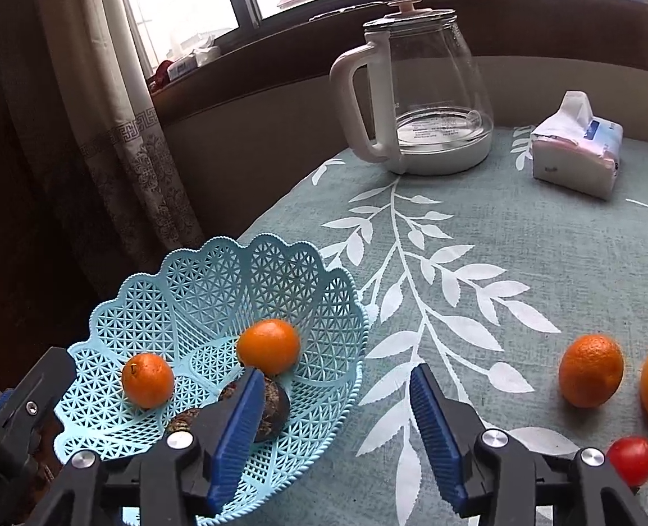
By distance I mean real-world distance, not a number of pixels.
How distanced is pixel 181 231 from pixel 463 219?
838mm

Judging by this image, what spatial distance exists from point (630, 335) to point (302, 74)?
2.200 feet

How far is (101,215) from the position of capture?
3.691ft

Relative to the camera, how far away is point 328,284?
22.4 cm

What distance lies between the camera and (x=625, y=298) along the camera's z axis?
0.578ft

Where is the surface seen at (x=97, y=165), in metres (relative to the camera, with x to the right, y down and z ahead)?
(-0.692, -0.309, 0.864)

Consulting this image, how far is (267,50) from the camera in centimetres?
61.3

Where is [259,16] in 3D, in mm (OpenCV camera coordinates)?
(-169, -631, 707)

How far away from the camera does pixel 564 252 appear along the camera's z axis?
0.23 m

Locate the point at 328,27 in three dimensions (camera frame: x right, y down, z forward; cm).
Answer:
(0.3, -43.6, 53.0)

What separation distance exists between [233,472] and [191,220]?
0.96 metres

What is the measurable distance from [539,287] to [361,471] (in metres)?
0.17

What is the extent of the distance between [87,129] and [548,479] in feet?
3.83

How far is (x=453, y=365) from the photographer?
19.3cm

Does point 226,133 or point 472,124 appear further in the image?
point 226,133

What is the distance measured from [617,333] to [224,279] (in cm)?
29.6

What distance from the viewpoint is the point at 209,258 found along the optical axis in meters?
0.27

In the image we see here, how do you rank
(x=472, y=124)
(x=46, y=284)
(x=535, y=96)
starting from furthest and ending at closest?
1. (x=46, y=284)
2. (x=535, y=96)
3. (x=472, y=124)

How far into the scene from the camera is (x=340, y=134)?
0.66 m

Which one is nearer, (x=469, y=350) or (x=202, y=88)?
(x=469, y=350)

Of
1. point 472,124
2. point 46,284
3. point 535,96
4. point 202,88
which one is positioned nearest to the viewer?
point 472,124

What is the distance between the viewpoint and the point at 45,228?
44.82 inches

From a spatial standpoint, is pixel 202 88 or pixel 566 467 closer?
pixel 566 467
